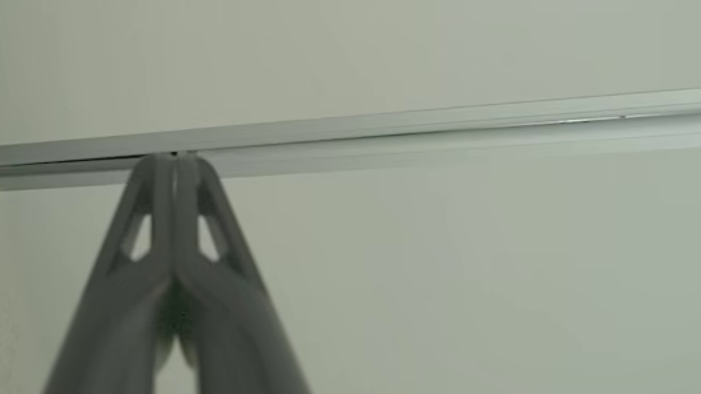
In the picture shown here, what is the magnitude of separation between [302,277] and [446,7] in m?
0.38

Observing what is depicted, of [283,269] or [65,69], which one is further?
[283,269]

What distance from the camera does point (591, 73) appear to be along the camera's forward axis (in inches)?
30.78

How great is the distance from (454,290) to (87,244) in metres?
0.47

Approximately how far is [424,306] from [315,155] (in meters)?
0.27

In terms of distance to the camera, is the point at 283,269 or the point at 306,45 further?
the point at 283,269

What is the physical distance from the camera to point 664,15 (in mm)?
758

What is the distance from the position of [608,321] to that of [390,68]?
1.515ft

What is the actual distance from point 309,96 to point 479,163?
0.21 meters

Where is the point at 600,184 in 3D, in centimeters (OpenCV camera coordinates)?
(28.3, -1.8, 84.6)

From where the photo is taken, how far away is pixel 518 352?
966 millimetres

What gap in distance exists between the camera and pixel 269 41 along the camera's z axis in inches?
27.21

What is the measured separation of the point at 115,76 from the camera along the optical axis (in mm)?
679

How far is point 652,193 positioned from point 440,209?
238 millimetres

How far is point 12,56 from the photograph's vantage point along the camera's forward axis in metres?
0.64

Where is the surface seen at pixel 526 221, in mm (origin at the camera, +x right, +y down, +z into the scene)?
(205, 26, 862)

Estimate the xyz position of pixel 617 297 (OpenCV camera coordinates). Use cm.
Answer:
(32.7, 12.2, 93.3)

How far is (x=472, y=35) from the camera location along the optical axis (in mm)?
729

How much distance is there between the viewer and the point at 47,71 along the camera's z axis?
659 millimetres

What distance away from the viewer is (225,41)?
68.2 cm
